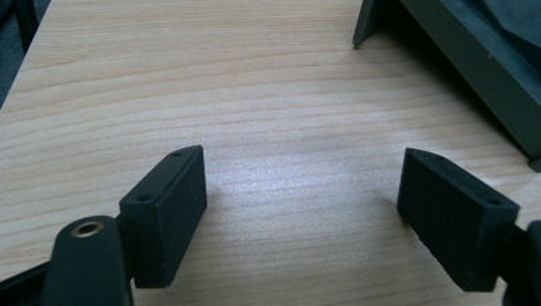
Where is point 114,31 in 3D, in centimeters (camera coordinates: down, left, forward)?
(-6.4, 8.2, 15.3)

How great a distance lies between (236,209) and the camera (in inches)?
4.35

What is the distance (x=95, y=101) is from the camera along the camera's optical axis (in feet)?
0.435

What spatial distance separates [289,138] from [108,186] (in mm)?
74

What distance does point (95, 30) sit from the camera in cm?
15.4

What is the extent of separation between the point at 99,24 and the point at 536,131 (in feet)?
0.679

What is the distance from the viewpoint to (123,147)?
12.2 centimetres

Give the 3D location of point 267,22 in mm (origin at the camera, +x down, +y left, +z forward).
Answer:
(-70, 1, 157)

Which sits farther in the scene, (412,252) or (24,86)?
(24,86)

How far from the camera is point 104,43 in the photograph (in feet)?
0.489

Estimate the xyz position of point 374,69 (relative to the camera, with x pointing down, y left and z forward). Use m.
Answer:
(-0.041, -0.051, 0.142)

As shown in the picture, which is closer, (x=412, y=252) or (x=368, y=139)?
(x=412, y=252)

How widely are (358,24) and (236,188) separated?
0.320ft

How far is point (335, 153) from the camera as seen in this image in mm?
121

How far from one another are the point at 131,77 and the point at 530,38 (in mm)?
168

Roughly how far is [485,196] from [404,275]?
0.048 m

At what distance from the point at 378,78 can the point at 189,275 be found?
0.386 ft

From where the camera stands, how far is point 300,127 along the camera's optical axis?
12.7cm

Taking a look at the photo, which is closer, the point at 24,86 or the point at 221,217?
the point at 221,217

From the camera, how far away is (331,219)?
0.357 feet

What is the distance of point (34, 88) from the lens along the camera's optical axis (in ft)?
0.446

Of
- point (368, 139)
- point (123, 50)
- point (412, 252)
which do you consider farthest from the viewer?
point (123, 50)

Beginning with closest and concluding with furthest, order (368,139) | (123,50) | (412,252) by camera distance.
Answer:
(412,252) < (368,139) < (123,50)
